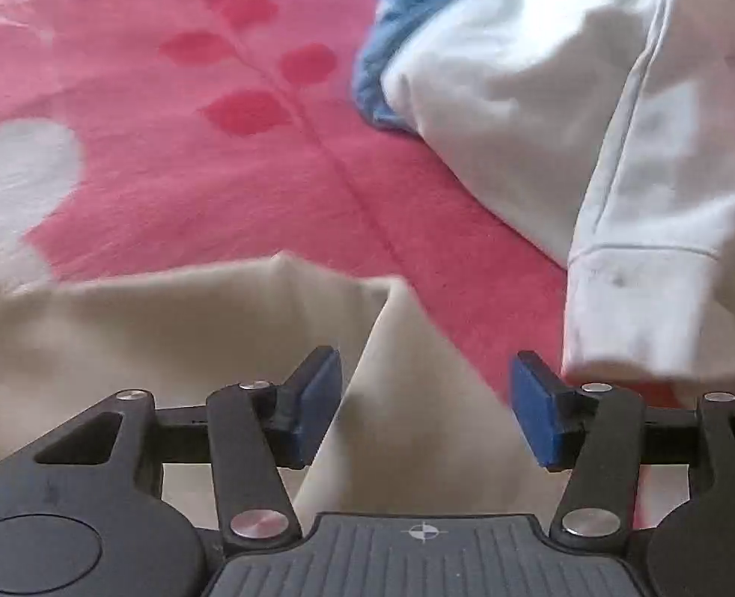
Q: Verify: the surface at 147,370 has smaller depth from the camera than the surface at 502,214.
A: yes
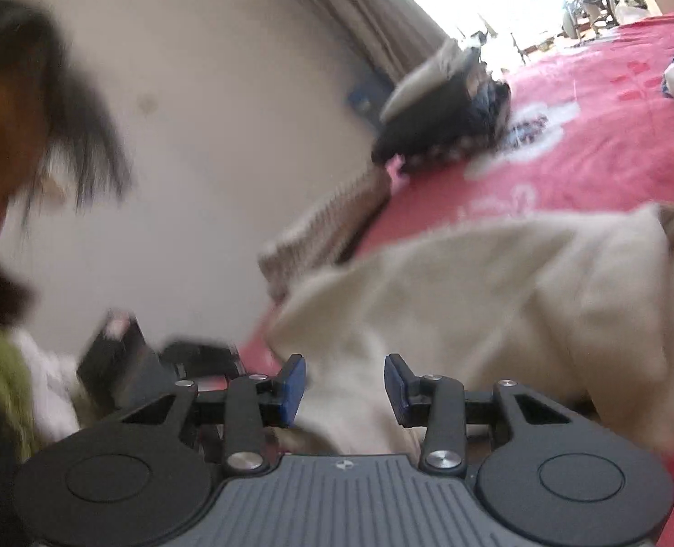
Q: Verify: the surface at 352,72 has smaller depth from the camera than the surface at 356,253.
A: no
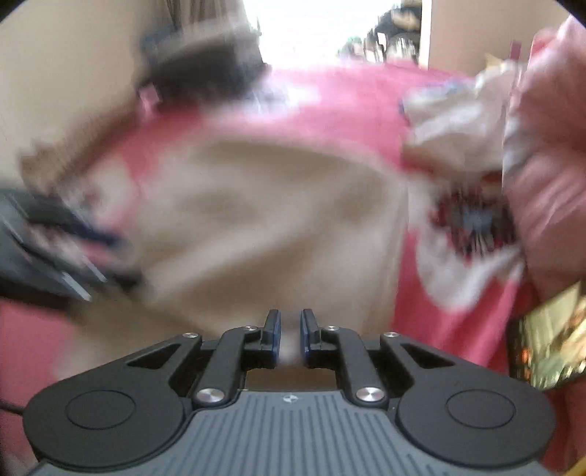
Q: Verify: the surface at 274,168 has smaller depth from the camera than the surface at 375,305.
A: no
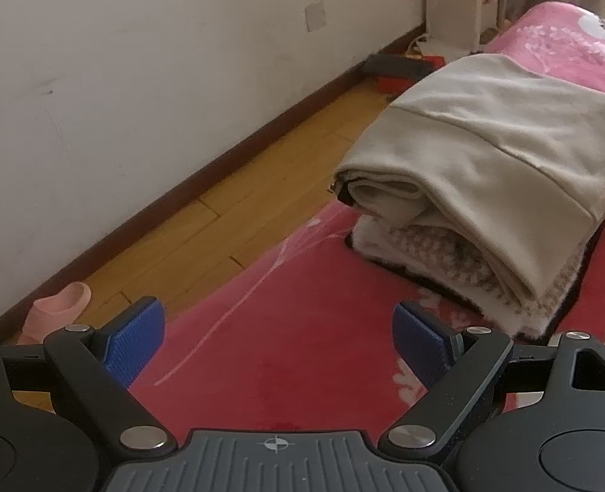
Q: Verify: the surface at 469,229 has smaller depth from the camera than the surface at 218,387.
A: yes
